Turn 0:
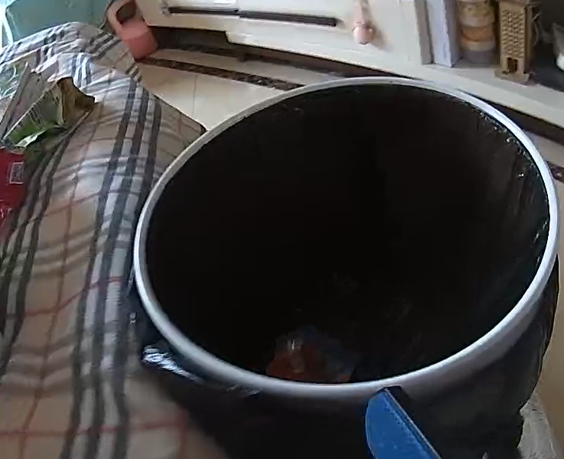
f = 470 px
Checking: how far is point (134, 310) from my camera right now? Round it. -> 0.21 meters
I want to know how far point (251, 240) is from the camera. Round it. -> 0.30 meters
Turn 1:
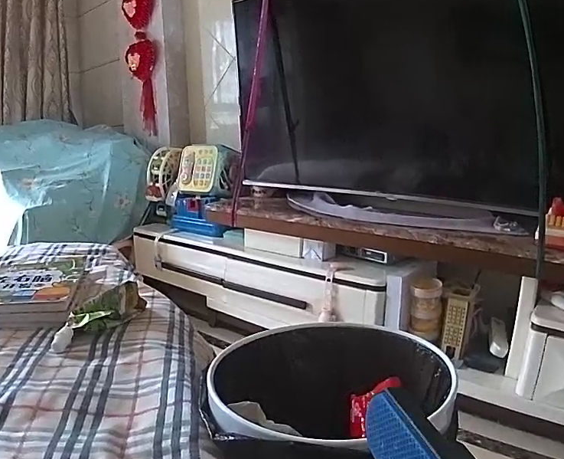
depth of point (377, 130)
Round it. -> 1.41 meters
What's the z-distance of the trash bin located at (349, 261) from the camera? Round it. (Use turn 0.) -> 0.33 meters
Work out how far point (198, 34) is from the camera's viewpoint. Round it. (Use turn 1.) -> 2.05 meters
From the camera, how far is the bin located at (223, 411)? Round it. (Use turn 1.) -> 0.30 meters
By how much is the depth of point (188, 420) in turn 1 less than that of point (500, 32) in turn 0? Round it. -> 0.60 meters
